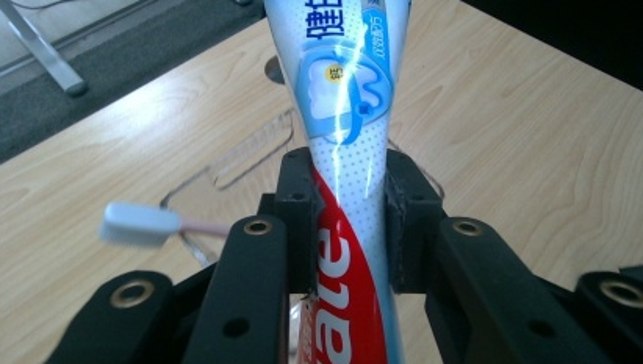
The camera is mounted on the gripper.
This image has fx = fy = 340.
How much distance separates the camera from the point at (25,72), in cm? 115.4 centimeters
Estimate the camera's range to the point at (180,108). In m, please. 0.332 meters
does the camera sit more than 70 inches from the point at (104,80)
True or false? false
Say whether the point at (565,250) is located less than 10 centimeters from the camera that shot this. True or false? false
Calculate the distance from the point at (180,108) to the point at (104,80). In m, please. 1.052 meters
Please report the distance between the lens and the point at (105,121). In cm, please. 32.2 centimeters
